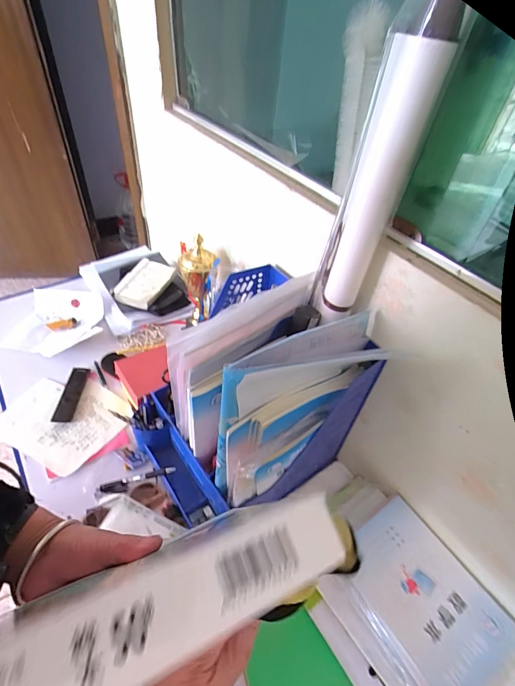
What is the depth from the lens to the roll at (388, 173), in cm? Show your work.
Edge pixels: (427, 38), (335, 314)
Actual size across the view ~ 34.1 cm
Size in the image = sqrt((427 - 335)**2 + (314 - 38)**2) = 291 px
Focal length ~ 350 px
Depth = focal length * actual size / size in the image = 350 * 34.1 / 291 = 41.0 cm
